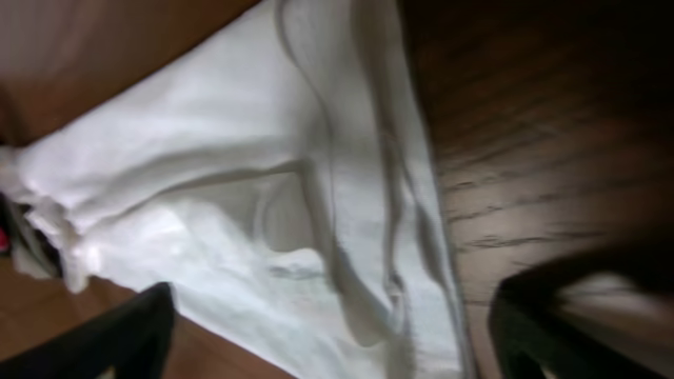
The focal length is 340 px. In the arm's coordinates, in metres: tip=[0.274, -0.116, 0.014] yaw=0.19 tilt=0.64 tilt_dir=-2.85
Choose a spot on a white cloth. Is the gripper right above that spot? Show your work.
White cloth: at (237, 184)
Spot straight below the gripper: (378, 265)
Error right in the image ≈ -0.071 m
Error up in the image ≈ 0.007 m
Image right, in the arm's axes = (cos(yaw), sin(yaw)) = (cos(0.19), sin(0.19)) = (0.982, 0.189)
Image up, in the arm's axes = (-sin(yaw), cos(yaw)) = (-0.189, 0.982)
Move = error right × image right + error up × image up = -0.071 × (0.982, 0.189) + 0.007 × (-0.189, 0.982) = (-0.071, -0.007) m
Goal = tip + move = (0.274, -0.116) + (-0.071, -0.007) = (0.203, -0.123) m
Length of the move = √((-0.071)² + (-0.007)²) = 0.071 m
Lined up (within 0.02 m)? 0.071 ≥ 0.02, so no
